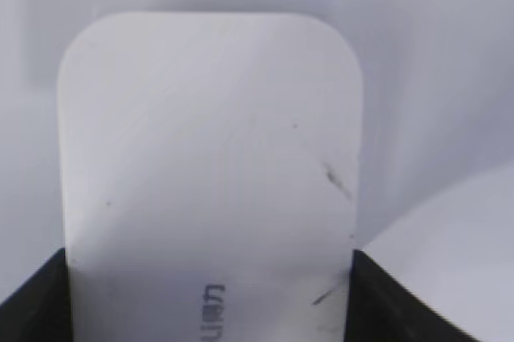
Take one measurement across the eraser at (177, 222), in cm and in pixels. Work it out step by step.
True span ~ 6.0 cm
Opposite edges: (64, 222), (354, 222)
Span in pixels = 354 - 64 = 290 px
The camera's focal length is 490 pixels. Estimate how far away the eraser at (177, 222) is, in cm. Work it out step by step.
Depth = focal length * true span / span in pixels = 490 * 6.0 / 290 = 10.1 cm
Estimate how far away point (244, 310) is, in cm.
10.5
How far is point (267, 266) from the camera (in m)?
0.103
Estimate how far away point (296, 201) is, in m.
0.100
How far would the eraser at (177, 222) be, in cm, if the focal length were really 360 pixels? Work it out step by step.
Depth = focal length * true span / span in pixels = 360 * 6.0 / 290 = 7.4 cm
